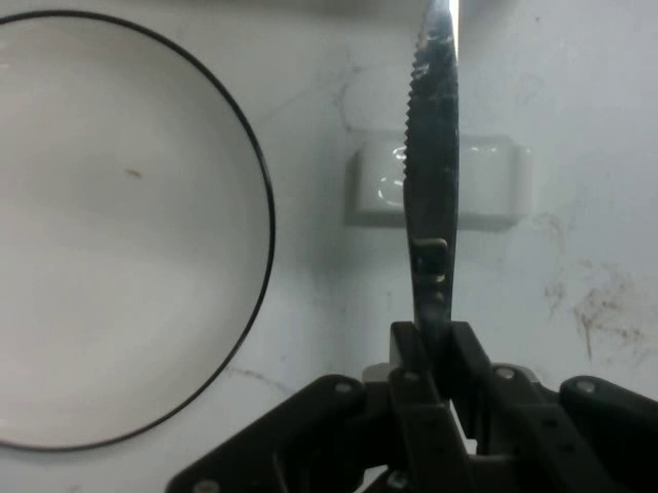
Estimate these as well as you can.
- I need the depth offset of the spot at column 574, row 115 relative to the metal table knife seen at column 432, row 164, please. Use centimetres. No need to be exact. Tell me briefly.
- Looks like 10 cm.
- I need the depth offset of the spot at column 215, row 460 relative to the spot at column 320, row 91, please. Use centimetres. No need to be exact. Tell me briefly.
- Looks like -17 cm.
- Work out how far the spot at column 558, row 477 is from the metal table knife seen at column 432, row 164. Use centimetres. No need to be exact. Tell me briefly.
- Best guess: 9 cm.
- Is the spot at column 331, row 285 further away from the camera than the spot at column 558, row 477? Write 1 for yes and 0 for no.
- 1
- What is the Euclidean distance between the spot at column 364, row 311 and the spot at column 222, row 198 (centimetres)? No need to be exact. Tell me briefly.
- Looks like 8 cm.
